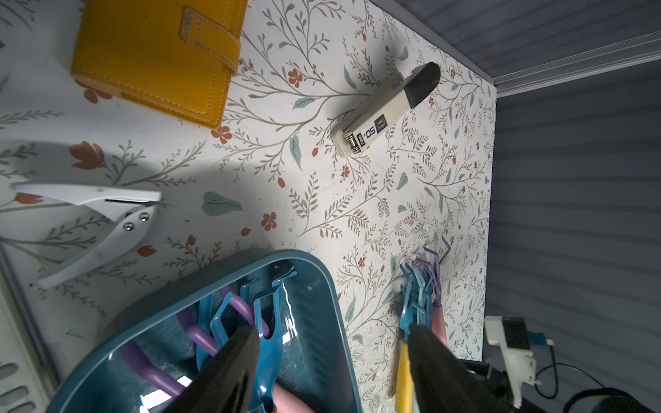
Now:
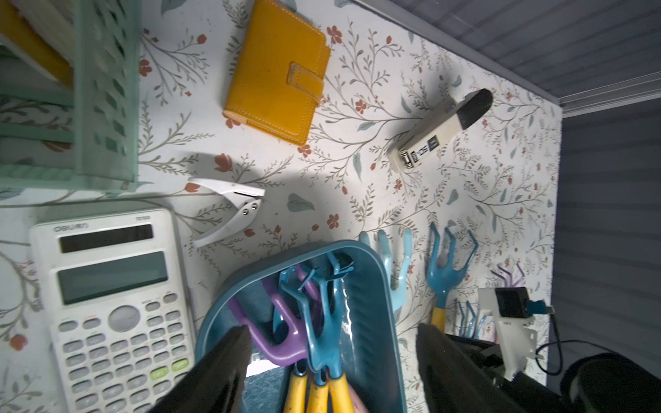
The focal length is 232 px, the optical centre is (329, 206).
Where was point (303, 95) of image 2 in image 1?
[209, 57]
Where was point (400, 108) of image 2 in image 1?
[344, 82]
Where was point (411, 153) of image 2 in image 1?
[357, 135]
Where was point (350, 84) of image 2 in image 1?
[280, 48]
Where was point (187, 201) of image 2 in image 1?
[24, 218]
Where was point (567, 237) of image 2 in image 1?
[499, 210]
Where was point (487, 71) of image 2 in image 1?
[432, 45]
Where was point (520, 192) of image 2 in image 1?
[463, 171]
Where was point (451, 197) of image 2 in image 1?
[400, 181]
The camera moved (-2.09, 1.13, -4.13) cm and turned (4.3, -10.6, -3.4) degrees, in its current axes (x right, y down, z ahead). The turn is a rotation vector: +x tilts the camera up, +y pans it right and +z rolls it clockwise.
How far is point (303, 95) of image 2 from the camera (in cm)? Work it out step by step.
Match in image 1: (209, 57)
Lens distortion: small, but non-square pixels can throw off triangulation
Estimated depth ≈ 21.7 cm
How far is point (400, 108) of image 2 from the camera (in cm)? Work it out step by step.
Match in image 1: (344, 82)
Lens distortion: small, but non-square pixels can throw off triangulation
Estimated depth ≈ 30.2 cm
